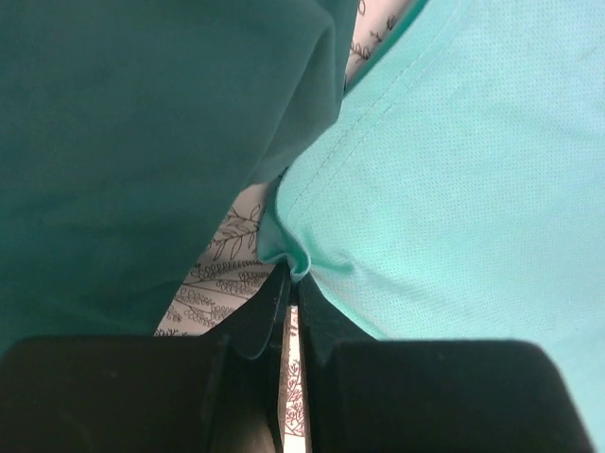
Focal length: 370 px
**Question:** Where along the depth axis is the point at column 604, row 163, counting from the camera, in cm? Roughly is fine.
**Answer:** 17 centimeters

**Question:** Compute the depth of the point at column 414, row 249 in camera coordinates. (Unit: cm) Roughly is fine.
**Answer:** 18 centimeters

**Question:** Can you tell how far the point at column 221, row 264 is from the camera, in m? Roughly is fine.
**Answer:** 0.15 meters

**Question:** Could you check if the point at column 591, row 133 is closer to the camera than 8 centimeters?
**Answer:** Nope

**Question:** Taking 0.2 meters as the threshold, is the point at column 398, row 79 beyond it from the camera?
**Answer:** Nope

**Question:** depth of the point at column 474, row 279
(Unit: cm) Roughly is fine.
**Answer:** 19 centimeters

